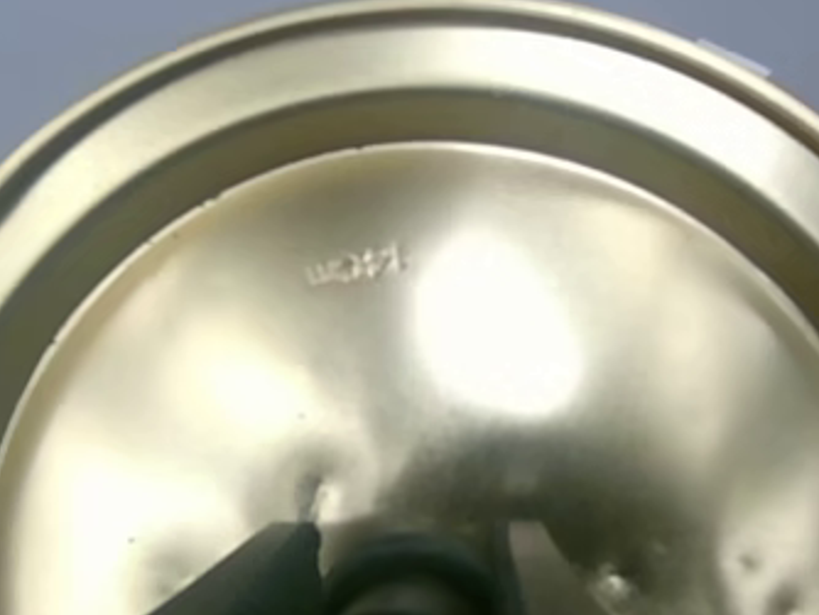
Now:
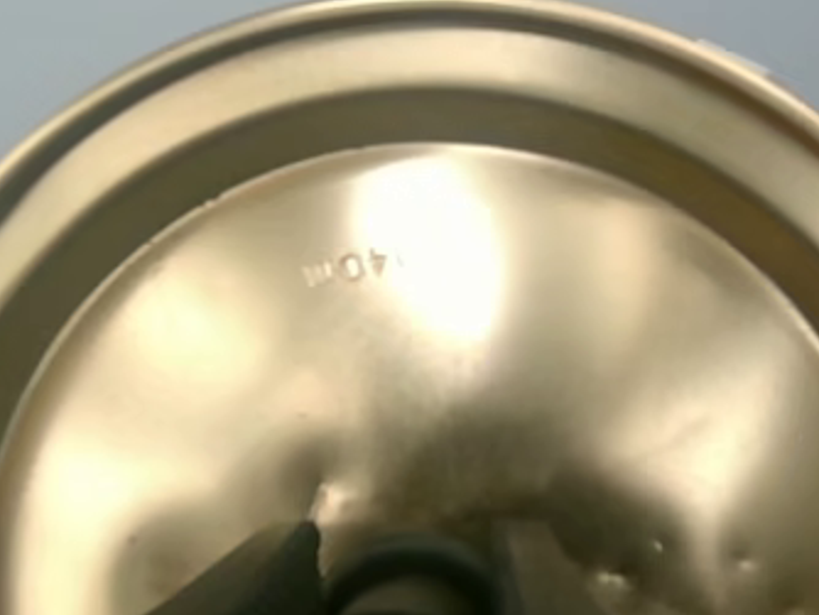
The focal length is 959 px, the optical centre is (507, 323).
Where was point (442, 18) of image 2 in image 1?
moved
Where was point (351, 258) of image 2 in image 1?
moved
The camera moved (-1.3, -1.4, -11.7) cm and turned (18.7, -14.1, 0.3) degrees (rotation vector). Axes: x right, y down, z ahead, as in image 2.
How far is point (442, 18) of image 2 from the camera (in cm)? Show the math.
In image 1: it moved, so can't triangulate
Depth by eye ≈ 12.7 cm
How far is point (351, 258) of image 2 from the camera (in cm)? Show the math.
In image 1: it moved, so can't triangulate
Depth by eye ≈ 13.6 cm
